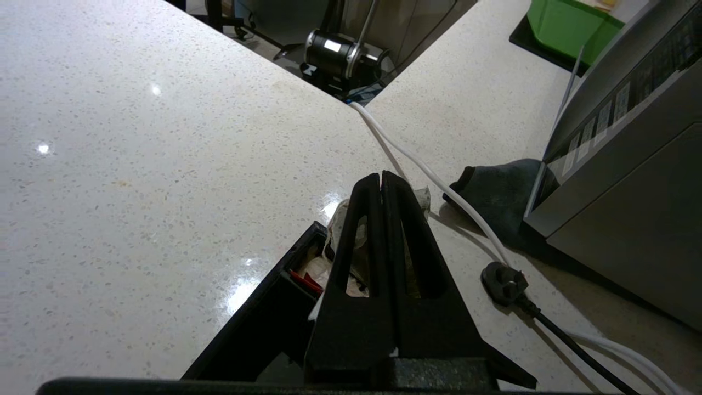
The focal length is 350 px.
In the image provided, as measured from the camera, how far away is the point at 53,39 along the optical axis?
42.2cm

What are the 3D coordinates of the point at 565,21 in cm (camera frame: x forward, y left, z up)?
(73.3, -44.6, 36.9)

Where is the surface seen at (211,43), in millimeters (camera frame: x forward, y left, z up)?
(480, 190, 210)

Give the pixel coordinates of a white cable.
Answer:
[427,176]

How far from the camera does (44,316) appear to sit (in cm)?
25.1

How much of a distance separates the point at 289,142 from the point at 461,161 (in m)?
0.212

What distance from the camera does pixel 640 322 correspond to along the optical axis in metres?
0.337

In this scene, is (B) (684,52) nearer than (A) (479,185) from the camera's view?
Yes

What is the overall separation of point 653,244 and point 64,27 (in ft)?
2.215

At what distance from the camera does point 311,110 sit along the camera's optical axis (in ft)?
1.452

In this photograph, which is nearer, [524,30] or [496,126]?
[496,126]

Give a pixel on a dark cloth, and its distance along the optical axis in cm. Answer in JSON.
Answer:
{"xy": [499, 192], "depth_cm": 36.8}

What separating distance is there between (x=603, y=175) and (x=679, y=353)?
0.637ft

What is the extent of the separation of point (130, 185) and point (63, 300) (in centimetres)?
11.1

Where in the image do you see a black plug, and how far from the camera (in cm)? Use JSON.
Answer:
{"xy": [504, 282], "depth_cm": 32.1}

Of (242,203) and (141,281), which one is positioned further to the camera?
(242,203)

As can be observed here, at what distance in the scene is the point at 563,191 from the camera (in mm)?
306

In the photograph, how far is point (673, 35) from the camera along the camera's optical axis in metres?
0.262

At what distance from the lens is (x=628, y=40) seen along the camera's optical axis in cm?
30.6

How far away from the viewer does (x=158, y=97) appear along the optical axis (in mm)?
401
